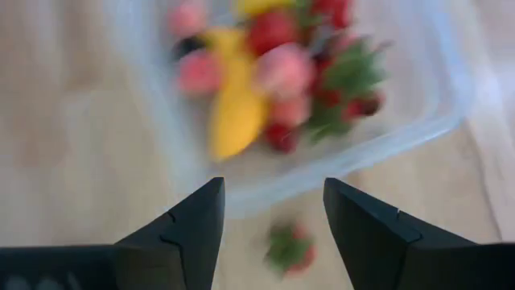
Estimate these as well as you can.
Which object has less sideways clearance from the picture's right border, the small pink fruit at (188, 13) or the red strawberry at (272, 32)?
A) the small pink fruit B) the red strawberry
B
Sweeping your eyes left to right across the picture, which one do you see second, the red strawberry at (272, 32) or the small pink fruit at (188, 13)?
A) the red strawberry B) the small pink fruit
A
